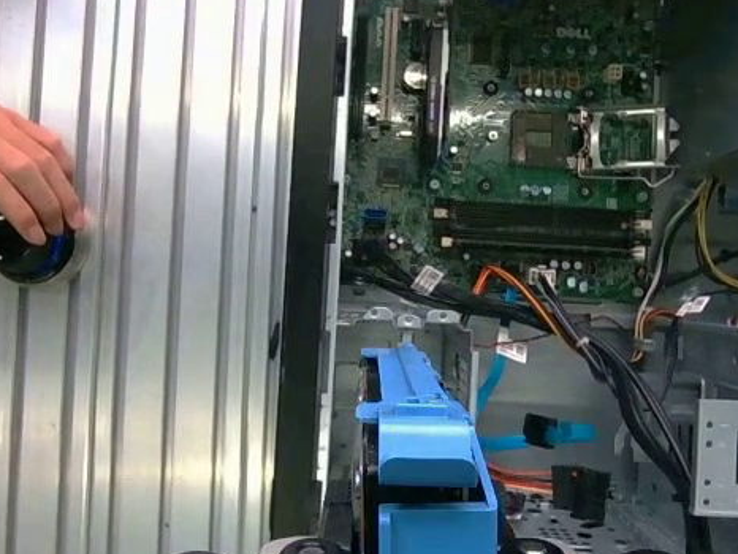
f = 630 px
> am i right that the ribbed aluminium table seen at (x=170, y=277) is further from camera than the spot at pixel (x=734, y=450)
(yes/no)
Yes.
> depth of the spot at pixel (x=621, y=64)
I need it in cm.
47.1 centimeters.
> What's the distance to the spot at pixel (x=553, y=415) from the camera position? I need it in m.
0.483 meters.
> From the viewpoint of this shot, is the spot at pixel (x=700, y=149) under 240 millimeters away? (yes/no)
No.
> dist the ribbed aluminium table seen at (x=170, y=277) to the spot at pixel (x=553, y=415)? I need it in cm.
31.6 centimeters.
